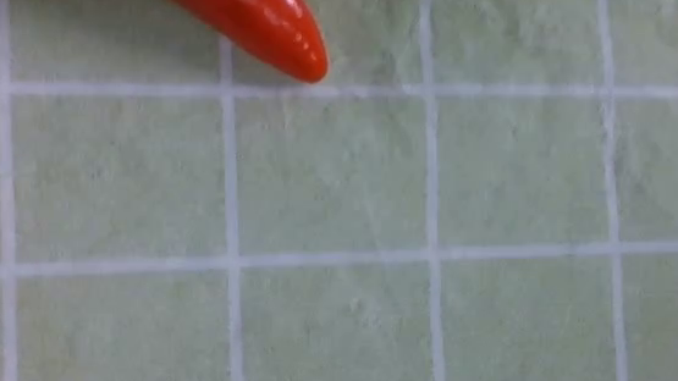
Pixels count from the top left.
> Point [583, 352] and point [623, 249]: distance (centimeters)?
I get 2.8 cm.
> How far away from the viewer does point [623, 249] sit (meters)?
Close to 0.276 m.
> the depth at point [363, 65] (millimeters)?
The camera is 261 mm from point [363, 65].
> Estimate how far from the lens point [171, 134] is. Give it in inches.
I'd say 9.8 in.
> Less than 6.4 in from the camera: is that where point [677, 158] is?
No.
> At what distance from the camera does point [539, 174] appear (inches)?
Depth: 10.7 in.
